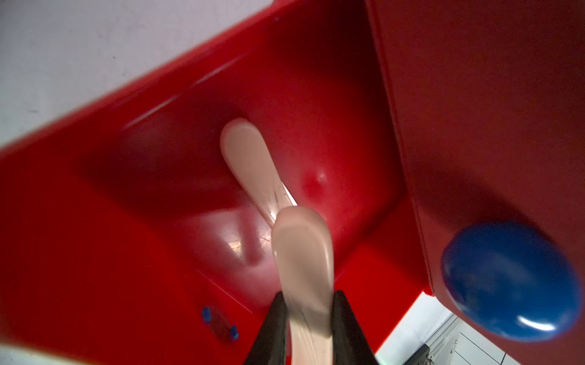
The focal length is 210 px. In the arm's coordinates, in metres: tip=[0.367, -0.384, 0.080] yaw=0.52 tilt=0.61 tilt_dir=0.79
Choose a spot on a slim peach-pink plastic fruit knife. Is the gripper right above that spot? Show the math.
Slim peach-pink plastic fruit knife: at (302, 269)
Where the gripper would land: (300, 298)
Offset right in the picture: about -0.005 m
Offset up in the picture: about 0.024 m
Picture right, in the arm's axes = (cos(yaw), sin(yaw)) = (cos(0.52), sin(0.52)) = (0.868, 0.497)
Picture up, in the arm's axes = (-sin(yaw), cos(yaw)) = (-0.497, 0.868)
Move = offset right * picture right + offset up * picture up = -0.005 * (0.868, 0.497) + 0.024 * (-0.497, 0.868) = (-0.016, 0.018) m
Goal = tip + move = (0.367, -0.384) + (-0.016, 0.018) = (0.351, -0.366) m
Length of the move = sqrt((-0.016)^2 + 0.018^2) = 0.024 m
Lined up (within 0.02 m)? 0.024 >= 0.02, so no
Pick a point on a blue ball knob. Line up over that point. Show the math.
Blue ball knob: at (509, 281)
Where the gripper would land: (300, 298)
Offset right in the picture: about 0.032 m
Offset up in the picture: about 0.036 m
Picture right, in the arm's axes = (cos(yaw), sin(yaw)) = (cos(0.52), sin(0.52)) = (0.868, 0.497)
Picture up, in the arm's axes = (-sin(yaw), cos(yaw)) = (-0.497, 0.868)
Move = offset right * picture right + offset up * picture up = 0.032 * (0.868, 0.497) + 0.036 * (-0.497, 0.868) = (0.010, 0.047) m
Goal = tip + move = (0.367, -0.384) + (0.010, 0.047) = (0.377, -0.337) m
Length of the move = sqrt(0.010^2 + 0.047^2) = 0.048 m
Lined up to begin with (within 0.02 m)? 0.048 >= 0.02, so no
